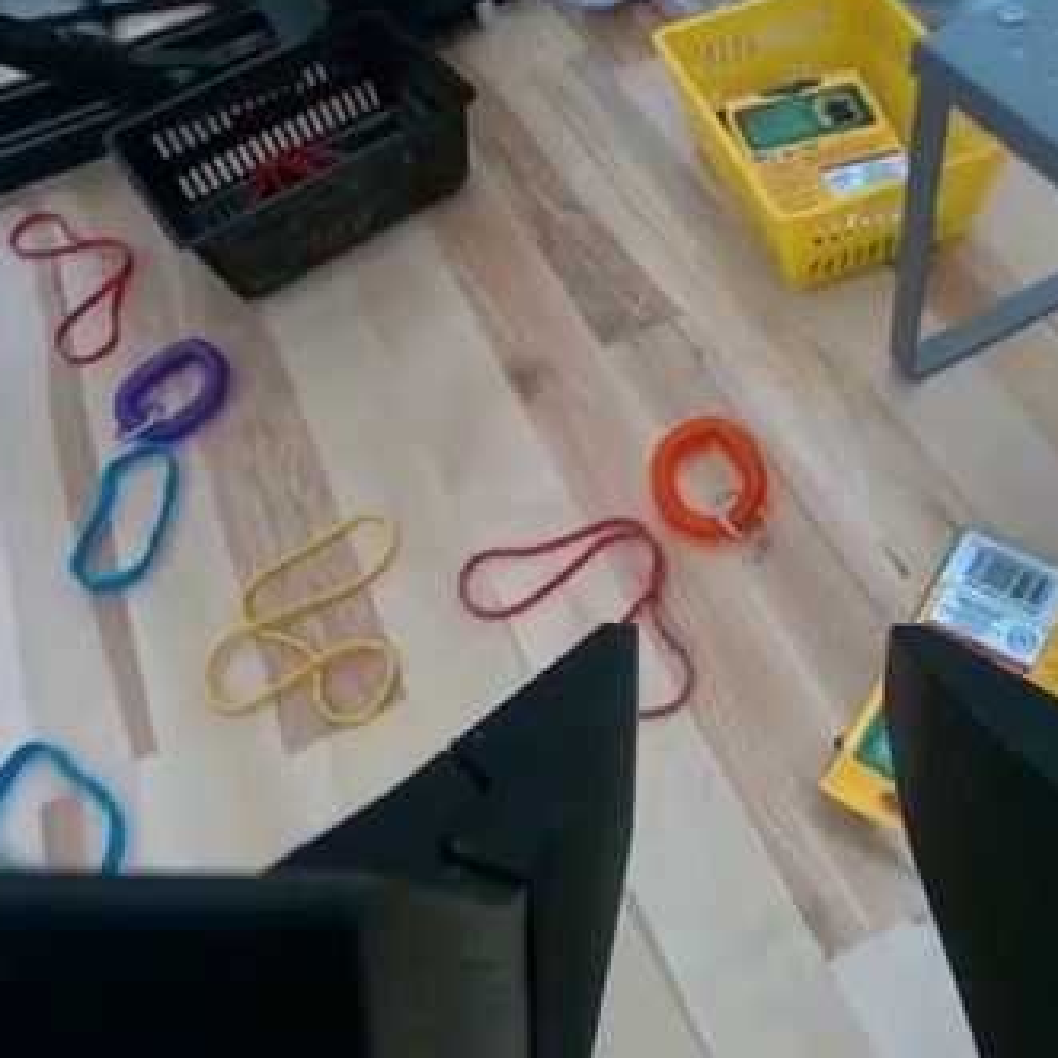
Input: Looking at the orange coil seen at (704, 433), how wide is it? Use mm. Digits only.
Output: 45
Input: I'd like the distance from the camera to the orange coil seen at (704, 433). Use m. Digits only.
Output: 0.426
